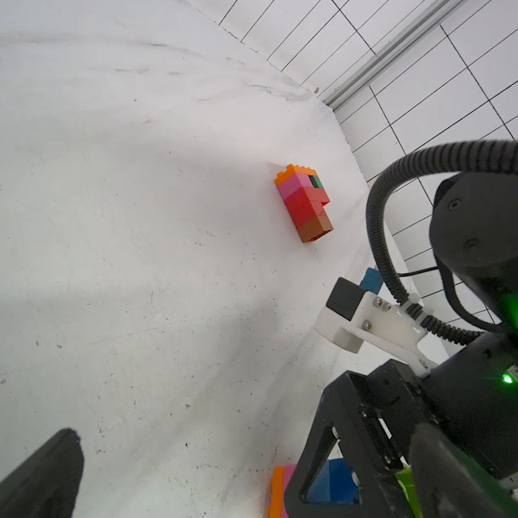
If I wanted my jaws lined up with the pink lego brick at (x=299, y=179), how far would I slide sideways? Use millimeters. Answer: right 76 millimeters
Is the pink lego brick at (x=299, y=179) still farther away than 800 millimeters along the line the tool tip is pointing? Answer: no
